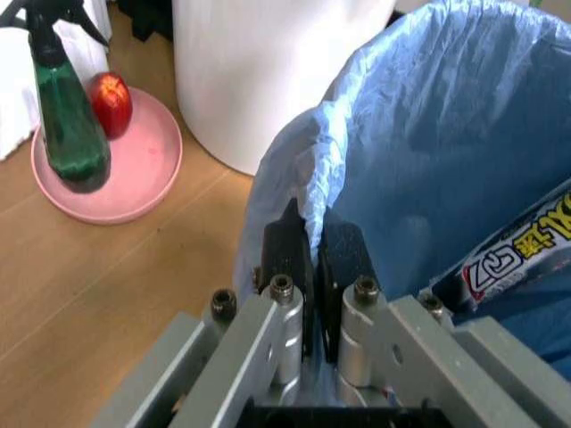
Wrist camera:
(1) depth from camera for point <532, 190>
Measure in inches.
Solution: Depth: 7.4 inches.
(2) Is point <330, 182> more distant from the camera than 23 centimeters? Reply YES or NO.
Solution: NO
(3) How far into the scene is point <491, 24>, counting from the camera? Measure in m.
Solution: 0.149 meters or so.
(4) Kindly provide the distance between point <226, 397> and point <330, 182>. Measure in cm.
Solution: Roughly 6.9 centimeters in a straight line.
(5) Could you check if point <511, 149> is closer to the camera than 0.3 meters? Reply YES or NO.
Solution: YES
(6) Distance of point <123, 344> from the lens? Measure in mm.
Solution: I'd say 388 millimeters.
